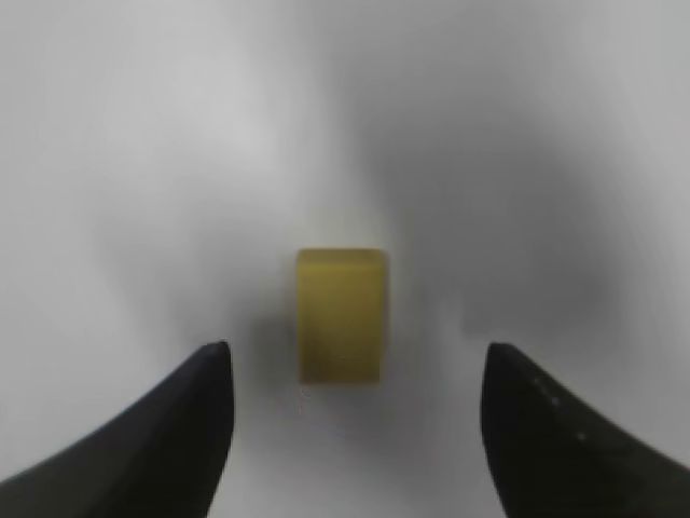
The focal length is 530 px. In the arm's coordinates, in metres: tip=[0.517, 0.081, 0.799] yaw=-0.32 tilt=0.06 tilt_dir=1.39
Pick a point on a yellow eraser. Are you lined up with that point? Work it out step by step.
Yellow eraser: at (342, 313)
Where the gripper would land: (356, 364)
Offset right in the picture ≈ -0.003 m
Offset up in the picture ≈ 0.014 m
Picture right, in the arm's axes = (cos(yaw), sin(yaw)) = (cos(-0.32), sin(-0.32)) = (0.949, -0.315)
Picture up, in the arm's axes = (-sin(yaw), cos(yaw)) = (0.315, 0.949)
Move = offset right * picture right + offset up * picture up = -0.003 * (0.949, -0.315) + 0.014 * (0.315, 0.949) = (0.002, 0.014) m
New position = tip + move = (0.517, 0.081) + (0.002, 0.014) = (0.519, 0.095) m
Distance to move = sqrt(0.002^2 + 0.014^2) = 0.014 m
Lined up (within 0.02 m)? 0.014 < 0.02, so yes
